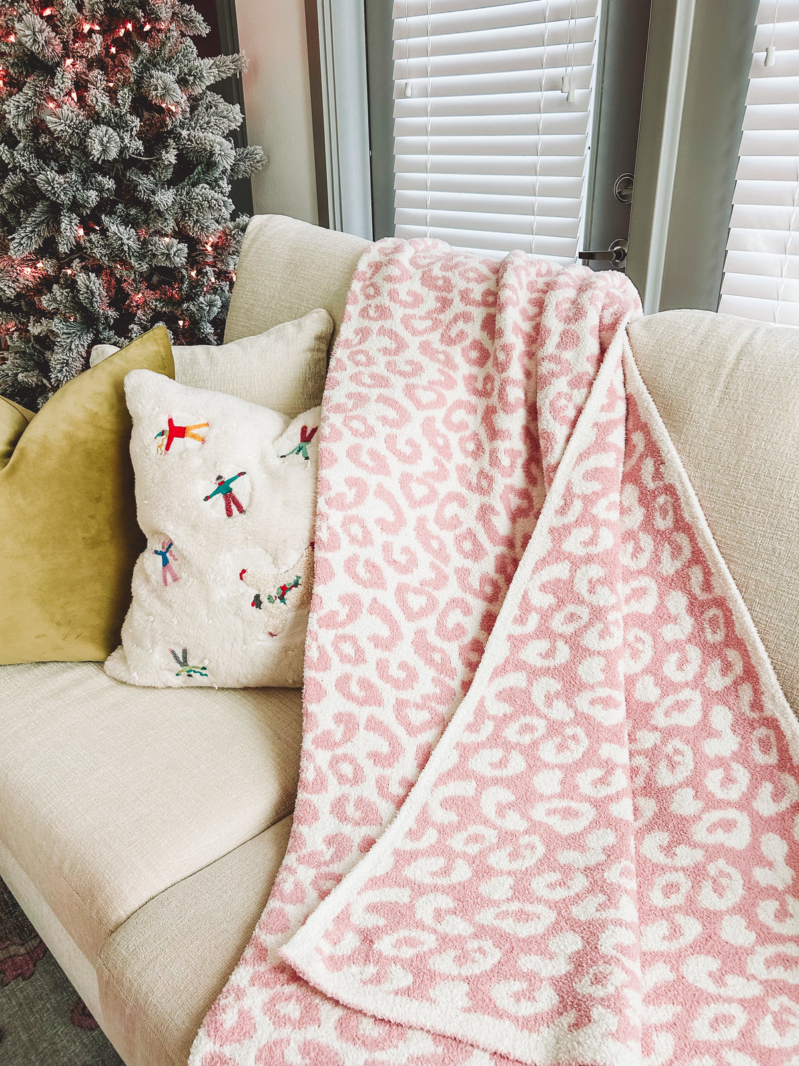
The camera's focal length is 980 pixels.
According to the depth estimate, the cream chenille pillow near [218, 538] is 1.45 m from the camera.
